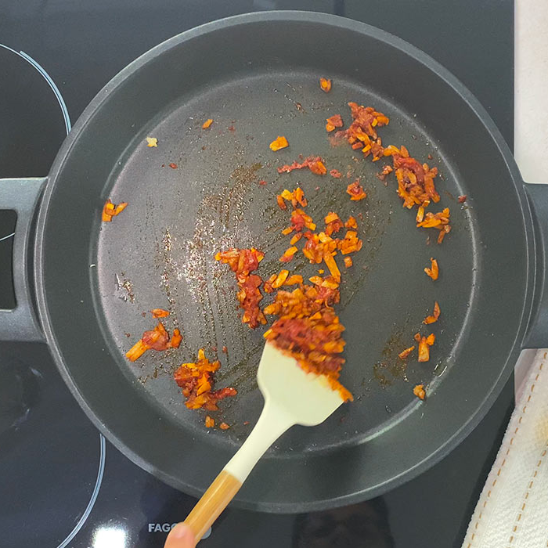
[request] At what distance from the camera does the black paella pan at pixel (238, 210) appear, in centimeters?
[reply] ~43 cm.
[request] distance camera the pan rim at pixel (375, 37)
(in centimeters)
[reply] ~39 cm.
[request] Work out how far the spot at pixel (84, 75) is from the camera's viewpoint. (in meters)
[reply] ~0.41 m.
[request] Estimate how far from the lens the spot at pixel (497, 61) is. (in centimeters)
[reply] ~41 cm.
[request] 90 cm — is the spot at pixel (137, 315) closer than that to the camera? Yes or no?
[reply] Yes.
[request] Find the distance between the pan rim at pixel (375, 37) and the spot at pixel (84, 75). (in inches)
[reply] ~7 in.
